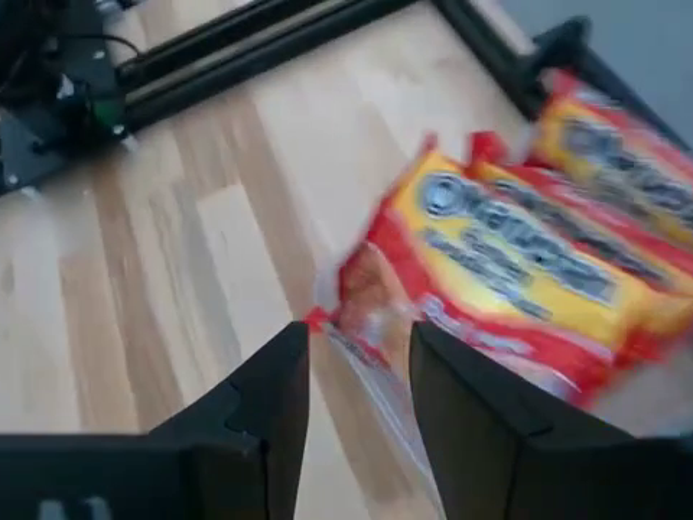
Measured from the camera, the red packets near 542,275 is twenty-one centimetres away.
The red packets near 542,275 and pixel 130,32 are fifty centimetres apart.
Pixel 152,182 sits forty-one centimetres from the camera.
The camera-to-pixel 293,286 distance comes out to thirty-five centimetres.
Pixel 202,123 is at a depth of forty-three centimetres.
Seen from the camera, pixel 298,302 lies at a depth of thirty-four centimetres.
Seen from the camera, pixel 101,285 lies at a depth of thirty-eight centimetres.
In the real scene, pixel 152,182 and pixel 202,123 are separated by seven centimetres, point to point.
